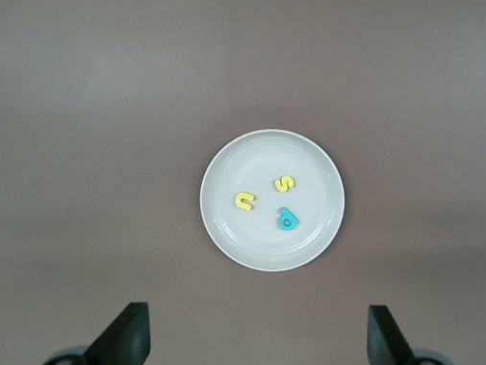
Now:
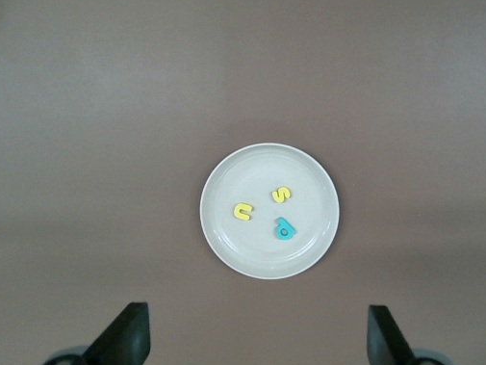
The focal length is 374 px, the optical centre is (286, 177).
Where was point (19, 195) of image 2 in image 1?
[13, 183]
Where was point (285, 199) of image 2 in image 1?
[288, 189]
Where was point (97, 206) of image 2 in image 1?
[94, 194]
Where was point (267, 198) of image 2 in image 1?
[269, 187]
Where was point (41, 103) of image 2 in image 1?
[37, 87]
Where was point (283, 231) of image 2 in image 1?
[286, 222]
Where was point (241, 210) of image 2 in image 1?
[242, 199]
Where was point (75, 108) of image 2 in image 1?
[72, 92]
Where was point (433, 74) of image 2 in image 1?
[443, 60]
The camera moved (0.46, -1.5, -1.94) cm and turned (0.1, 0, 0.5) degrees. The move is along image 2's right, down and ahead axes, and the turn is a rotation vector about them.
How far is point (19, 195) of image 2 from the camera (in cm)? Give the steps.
Match in image 1: (13, 183)
Lens distortion: small
Corrected for the turn = (13, 183) rotated by (-0.1, 0, -0.5) degrees = (13, 186)
Parallax in y = 186 - 195 = -9 px, too small to triangulate
Depth by eye: about 56.1 cm
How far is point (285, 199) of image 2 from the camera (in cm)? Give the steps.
Match in image 1: (288, 189)
Lens distortion: small
Corrected for the turn = (288, 189) rotated by (-0.1, 0, -0.5) degrees = (288, 190)
Parallax in y = 190 - 199 = -9 px, too small to triangulate
Depth by eye: about 54.6 cm
